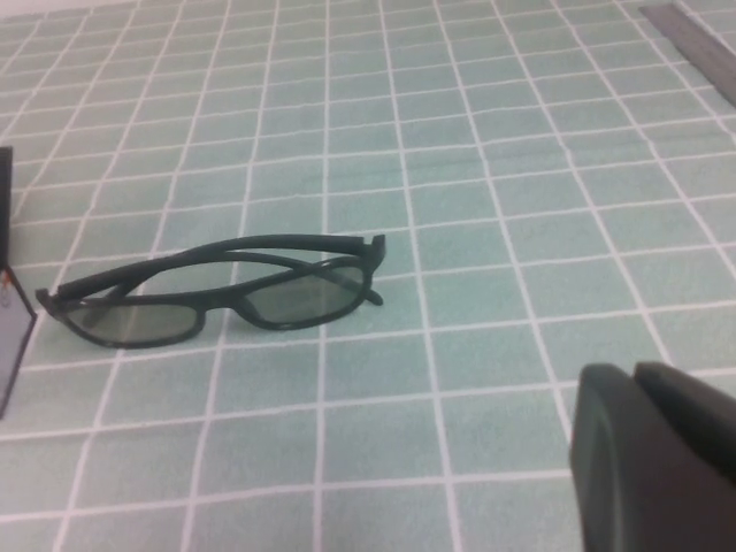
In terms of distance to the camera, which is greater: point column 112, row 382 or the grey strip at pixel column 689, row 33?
The grey strip at pixel column 689, row 33
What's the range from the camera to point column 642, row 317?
31.4 cm
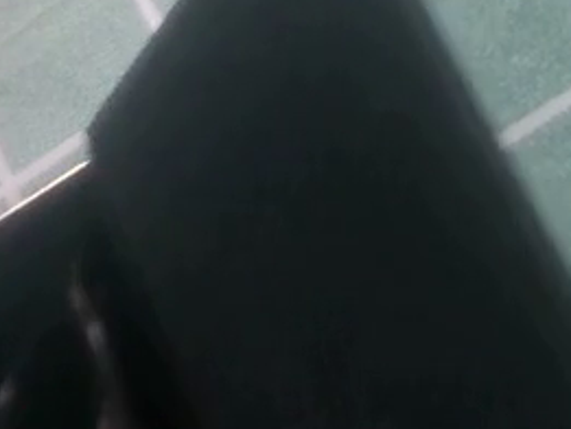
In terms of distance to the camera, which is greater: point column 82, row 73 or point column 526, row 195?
Point column 82, row 73
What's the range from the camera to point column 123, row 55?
25.3 cm
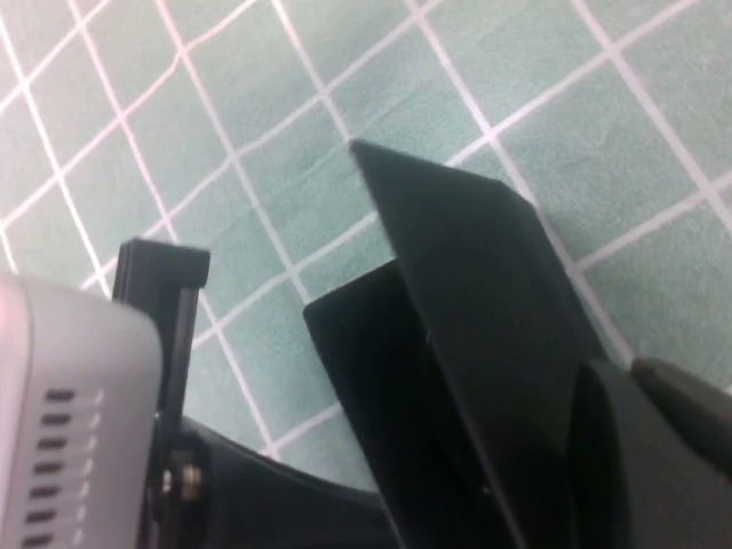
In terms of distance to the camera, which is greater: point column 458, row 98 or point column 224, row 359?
Point column 224, row 359
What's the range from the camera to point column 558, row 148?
20.3 cm
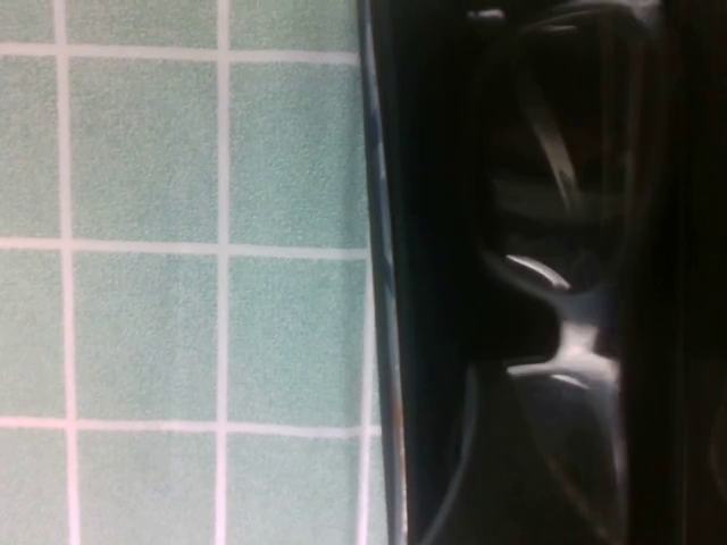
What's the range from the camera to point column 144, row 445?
18.9 cm
